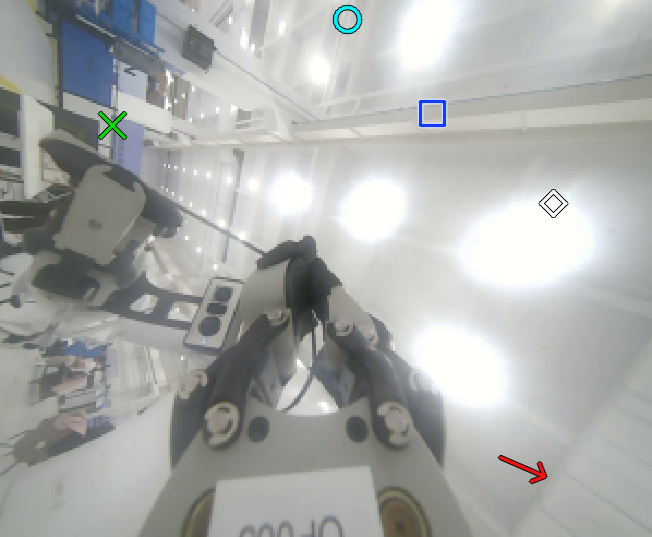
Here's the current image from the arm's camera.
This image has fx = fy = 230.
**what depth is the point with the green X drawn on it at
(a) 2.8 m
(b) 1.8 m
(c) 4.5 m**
(c) 4.5 m

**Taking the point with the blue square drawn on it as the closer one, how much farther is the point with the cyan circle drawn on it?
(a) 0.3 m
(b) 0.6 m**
(b) 0.6 m

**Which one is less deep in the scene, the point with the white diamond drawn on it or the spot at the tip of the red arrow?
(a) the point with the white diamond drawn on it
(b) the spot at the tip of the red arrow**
(a) the point with the white diamond drawn on it

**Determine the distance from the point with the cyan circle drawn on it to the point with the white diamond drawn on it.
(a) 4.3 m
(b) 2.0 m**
(a) 4.3 m

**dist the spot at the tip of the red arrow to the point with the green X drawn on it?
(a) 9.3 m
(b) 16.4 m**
(a) 9.3 m

